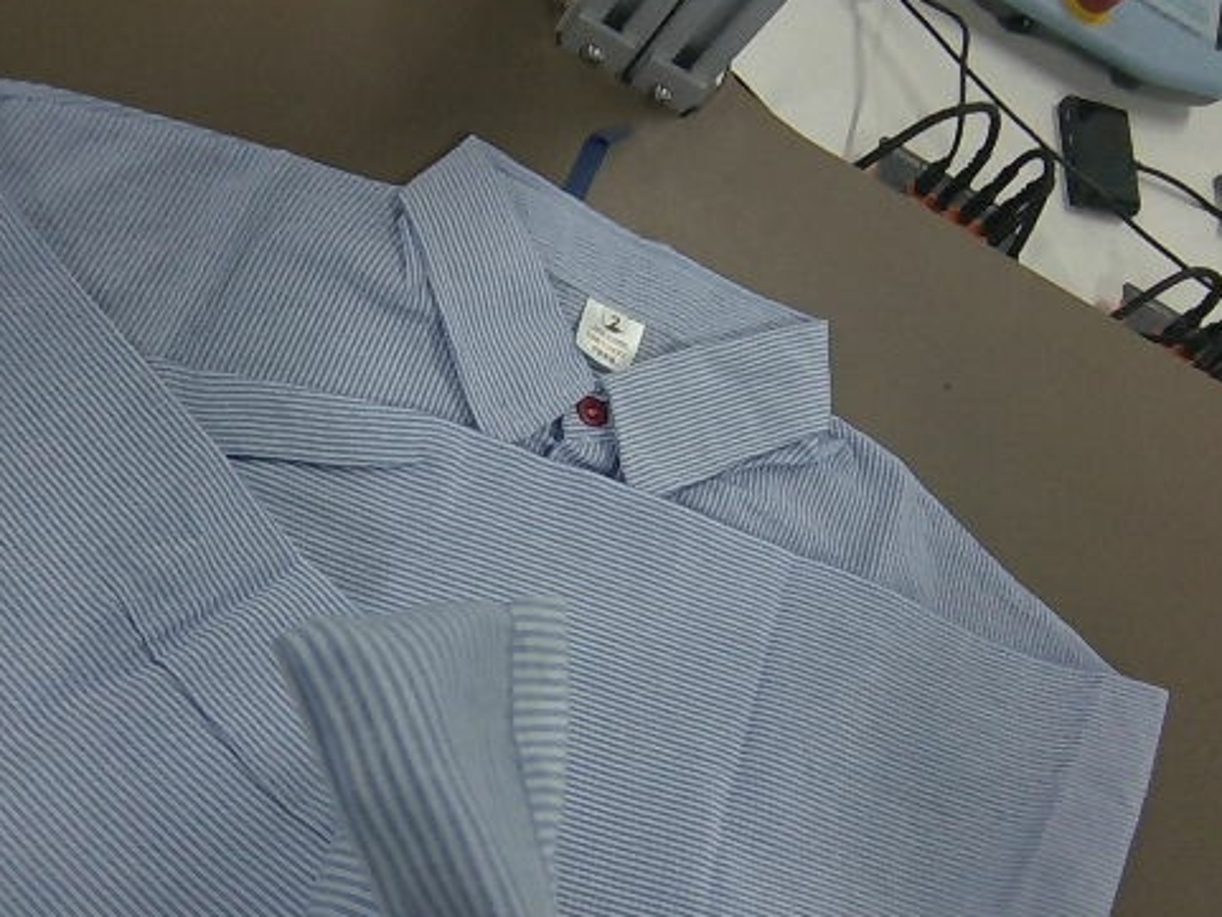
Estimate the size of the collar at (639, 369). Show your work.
Actual span ≈ 15.9 cm
Endpoints: (423, 255), (780, 444)
Span in the image = √((780 - 423)² + (444 - 255)²) = 404 px
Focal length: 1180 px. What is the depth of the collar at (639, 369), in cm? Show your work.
Depth = focal length · actual span / span in the image = 1180 · 15.9 / 404 = 46.4 cm
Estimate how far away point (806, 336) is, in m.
0.481
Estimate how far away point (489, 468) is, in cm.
42.6
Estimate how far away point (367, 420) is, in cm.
41.3
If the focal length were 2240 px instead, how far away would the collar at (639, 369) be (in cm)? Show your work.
Depth = focal length · actual span / span in the image = 2240 · 15.9 / 404 = 88.2 cm
